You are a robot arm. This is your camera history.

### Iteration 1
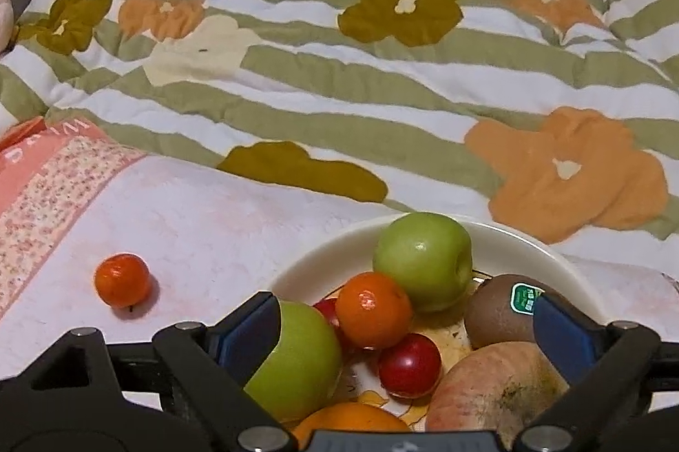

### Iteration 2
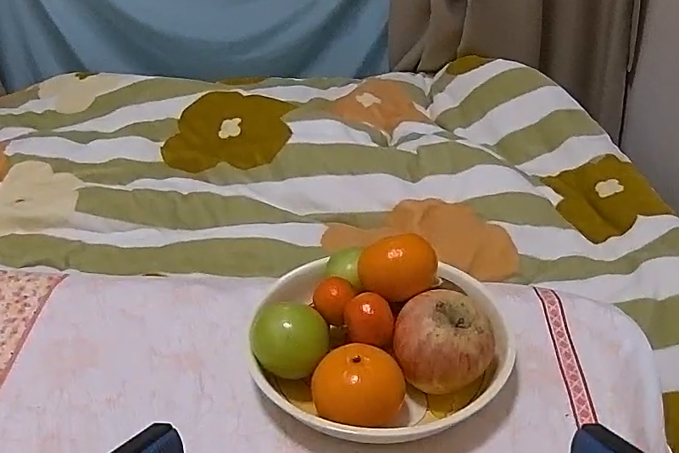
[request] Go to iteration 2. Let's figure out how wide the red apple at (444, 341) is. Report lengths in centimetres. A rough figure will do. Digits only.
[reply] 7
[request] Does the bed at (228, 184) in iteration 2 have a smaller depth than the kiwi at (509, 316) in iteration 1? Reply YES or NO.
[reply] NO.
